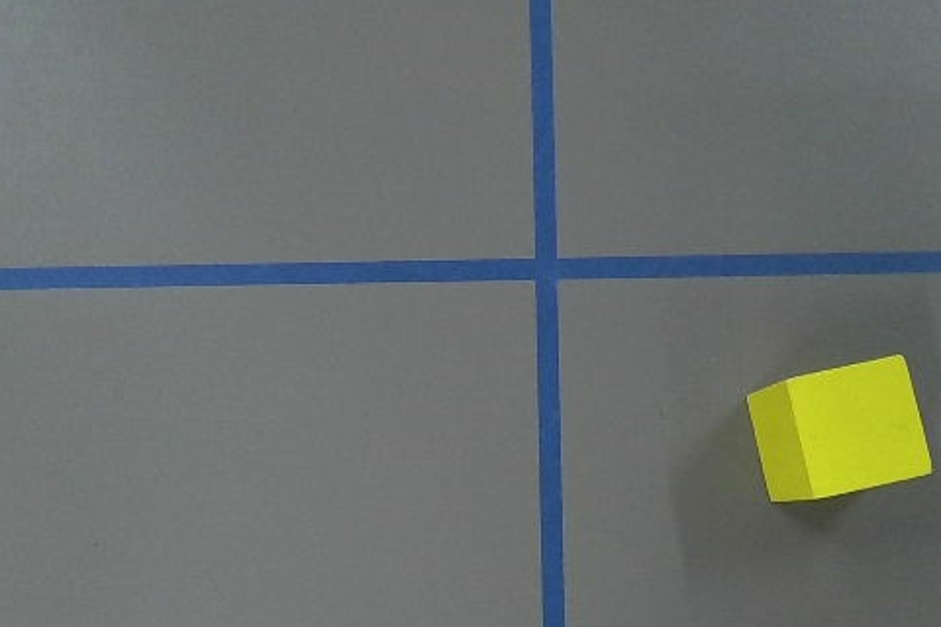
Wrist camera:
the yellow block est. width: 66 millimeters.
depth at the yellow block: 365 millimeters.
